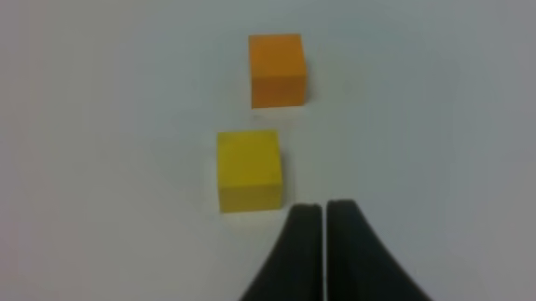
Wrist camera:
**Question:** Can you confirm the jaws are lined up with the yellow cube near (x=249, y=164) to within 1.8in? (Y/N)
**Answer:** N

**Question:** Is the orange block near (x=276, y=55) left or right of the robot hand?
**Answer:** The answer is left.

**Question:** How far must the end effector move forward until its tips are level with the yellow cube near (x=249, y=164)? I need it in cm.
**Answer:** It's 21.5cm.

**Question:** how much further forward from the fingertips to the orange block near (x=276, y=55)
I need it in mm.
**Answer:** Roughly 297mm.

